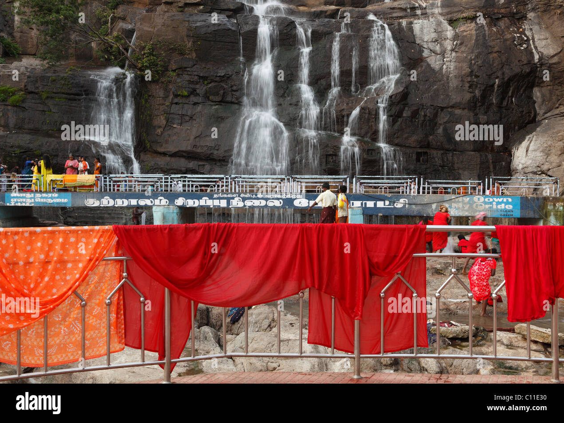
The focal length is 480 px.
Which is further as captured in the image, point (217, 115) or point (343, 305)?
point (217, 115)

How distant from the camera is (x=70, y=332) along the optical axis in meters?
4.90

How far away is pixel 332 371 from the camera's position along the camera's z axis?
7.18 meters

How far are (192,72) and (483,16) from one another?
18906 millimetres

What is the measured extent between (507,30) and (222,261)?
31.5 metres

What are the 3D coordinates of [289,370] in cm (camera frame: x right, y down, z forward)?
(11, 231, 693)

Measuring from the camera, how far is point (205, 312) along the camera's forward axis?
10716 mm

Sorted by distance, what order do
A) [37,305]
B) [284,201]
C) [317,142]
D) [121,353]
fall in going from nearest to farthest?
[37,305] → [121,353] → [284,201] → [317,142]

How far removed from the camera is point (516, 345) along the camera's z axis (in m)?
8.01

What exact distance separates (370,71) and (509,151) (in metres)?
9.76

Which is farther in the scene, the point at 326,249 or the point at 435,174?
the point at 435,174

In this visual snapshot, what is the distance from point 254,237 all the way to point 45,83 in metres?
29.8

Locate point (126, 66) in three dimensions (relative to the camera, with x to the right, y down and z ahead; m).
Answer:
(-10.12, -9.47, 31.02)

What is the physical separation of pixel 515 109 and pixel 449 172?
5948 millimetres

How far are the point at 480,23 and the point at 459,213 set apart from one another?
17591 mm

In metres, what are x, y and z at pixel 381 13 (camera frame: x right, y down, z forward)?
(6.74, -13.43, 32.23)

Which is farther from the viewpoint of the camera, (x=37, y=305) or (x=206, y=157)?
(x=206, y=157)

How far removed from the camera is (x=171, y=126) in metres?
30.0

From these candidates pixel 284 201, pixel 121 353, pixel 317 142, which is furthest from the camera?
pixel 317 142

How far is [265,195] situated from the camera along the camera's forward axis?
19655 mm

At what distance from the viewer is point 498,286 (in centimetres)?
503

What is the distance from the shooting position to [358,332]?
16.2 ft

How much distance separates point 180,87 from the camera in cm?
3027
